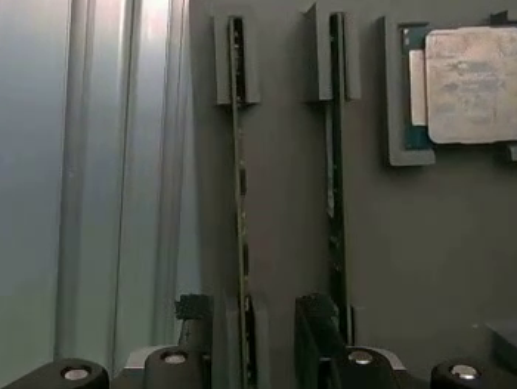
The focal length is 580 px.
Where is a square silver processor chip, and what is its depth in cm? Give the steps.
Location: (479, 67)
Edge pixels: (480, 27), (480, 142)
Size in pixels = 142 - 27 = 115 px
Actual size ~ 4.3 cm
Distance = focal length * actual size / size in pixels = 580 * 4.3 / 115 = 21.7 cm
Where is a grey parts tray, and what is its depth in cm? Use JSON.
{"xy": [463, 237], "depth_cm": 23.2}
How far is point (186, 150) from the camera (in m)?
0.235
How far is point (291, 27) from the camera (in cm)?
22.8
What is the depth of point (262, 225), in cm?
22.9
